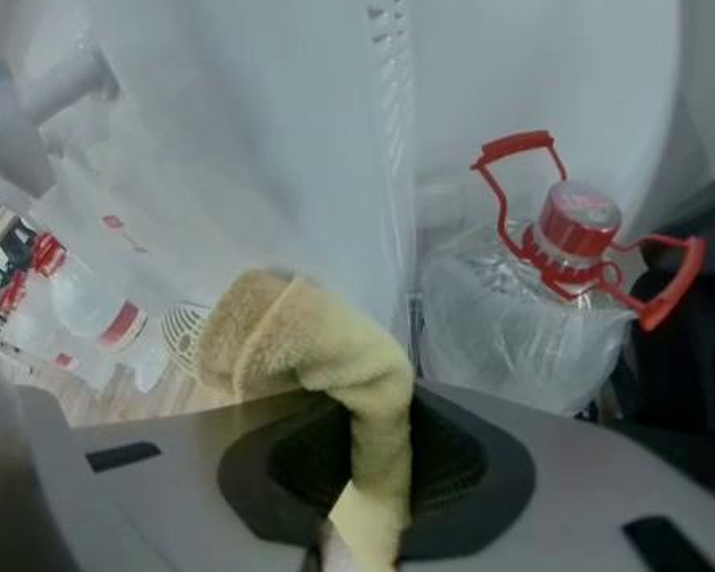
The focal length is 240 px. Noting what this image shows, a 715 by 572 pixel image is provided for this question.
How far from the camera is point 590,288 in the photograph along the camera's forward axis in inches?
5.82

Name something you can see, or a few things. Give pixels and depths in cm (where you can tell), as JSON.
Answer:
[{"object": "yellow cloth", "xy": [322, 336], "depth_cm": 8.4}, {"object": "water dispenser", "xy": [251, 49]}]

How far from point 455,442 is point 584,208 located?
174 millimetres

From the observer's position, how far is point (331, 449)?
0.084m

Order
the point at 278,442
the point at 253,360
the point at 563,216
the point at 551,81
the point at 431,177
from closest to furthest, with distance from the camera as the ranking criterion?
1. the point at 278,442
2. the point at 253,360
3. the point at 563,216
4. the point at 551,81
5. the point at 431,177

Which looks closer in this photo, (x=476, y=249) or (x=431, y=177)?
(x=476, y=249)

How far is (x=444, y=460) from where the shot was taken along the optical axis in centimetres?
7.3

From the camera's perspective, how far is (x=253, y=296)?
8.8cm

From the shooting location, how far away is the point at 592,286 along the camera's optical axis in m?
0.147

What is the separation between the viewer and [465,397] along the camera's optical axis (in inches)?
3.20

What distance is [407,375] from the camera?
3.59 inches

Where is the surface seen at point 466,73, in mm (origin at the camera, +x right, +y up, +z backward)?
(113, 227, -189)

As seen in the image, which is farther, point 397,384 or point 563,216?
point 563,216

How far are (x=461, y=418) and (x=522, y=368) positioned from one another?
151 mm

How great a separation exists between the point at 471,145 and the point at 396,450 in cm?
31.7

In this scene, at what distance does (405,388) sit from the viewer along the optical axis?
0.294 ft

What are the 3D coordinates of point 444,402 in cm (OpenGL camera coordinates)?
(3.0, -4.2, -8.0)

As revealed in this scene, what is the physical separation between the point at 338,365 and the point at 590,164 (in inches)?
14.88
